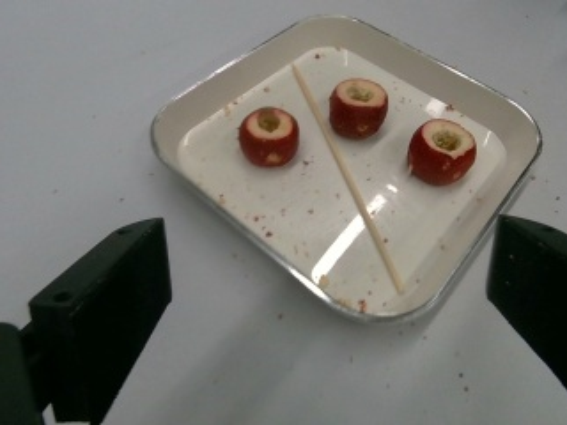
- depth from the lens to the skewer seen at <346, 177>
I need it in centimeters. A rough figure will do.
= 19
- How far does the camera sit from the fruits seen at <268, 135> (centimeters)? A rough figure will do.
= 18
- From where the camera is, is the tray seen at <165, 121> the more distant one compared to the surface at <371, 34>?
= No
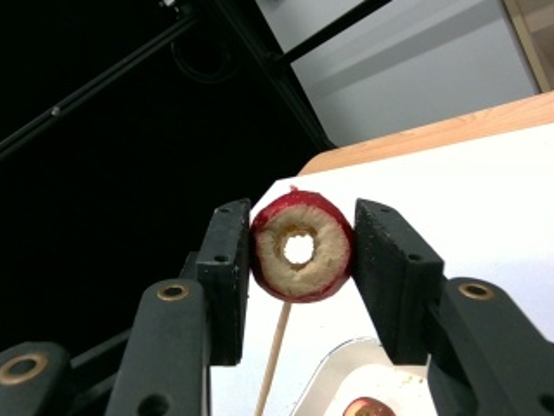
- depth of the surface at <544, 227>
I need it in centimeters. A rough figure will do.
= 24
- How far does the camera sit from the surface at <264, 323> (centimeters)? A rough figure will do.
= 36
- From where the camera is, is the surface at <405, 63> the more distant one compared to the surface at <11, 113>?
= Yes
